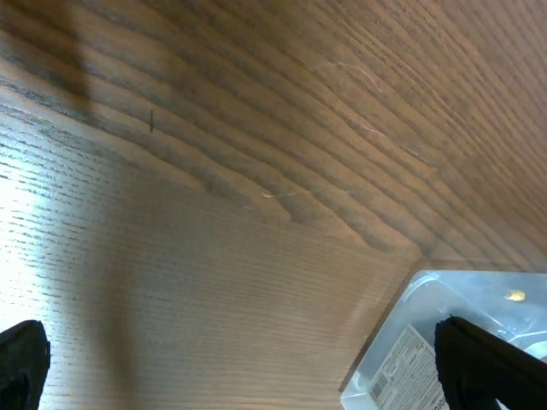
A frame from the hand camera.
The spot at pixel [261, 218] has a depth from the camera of 21.9 centimeters.
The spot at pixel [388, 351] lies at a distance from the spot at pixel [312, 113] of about 25.1 centimeters.
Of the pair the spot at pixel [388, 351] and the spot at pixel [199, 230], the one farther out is the spot at pixel [388, 351].
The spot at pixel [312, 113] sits 20.2 centimeters from the camera.
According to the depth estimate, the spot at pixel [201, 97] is 17.1 centimeters from the camera.
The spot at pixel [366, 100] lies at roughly 21.5 centimeters from the camera.
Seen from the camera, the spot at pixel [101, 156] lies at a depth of 16.2 centimeters.
